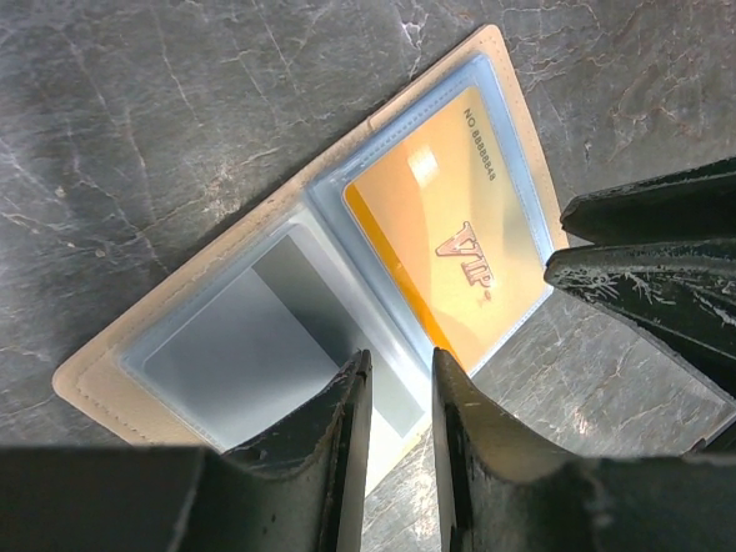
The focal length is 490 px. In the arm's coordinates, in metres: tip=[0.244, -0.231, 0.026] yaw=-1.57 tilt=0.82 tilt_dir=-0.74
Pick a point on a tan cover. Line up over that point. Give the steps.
Tan cover: at (93, 381)
Spot straight below the gripper: (375, 351)
Gap right in the picture ≈ -0.078 m
Gap up in the picture ≈ 0.010 m, after correcting for the viewing angle (in raw pixels, the point is below the landing spot)
Picture right, in the arm's axes = (cos(yaw), sin(yaw)) = (cos(-1.57), sin(-1.57)) = (0.001, -1.000)
Picture up, in the arm's axes = (-sin(yaw), cos(yaw)) = (1.000, 0.001)
Move = gap right · picture right + gap up · picture up = -0.078 · (0.001, -1.000) + 0.010 · (1.000, 0.001) = (0.010, 0.078) m
New position = tip + move = (0.244, -0.231) + (0.010, 0.078) = (0.254, -0.153) m
Length of the move = √(0.010² + 0.078²) = 0.079 m
Lined up before the move (within 0.02 m)? 0.079 ≥ 0.02, so no
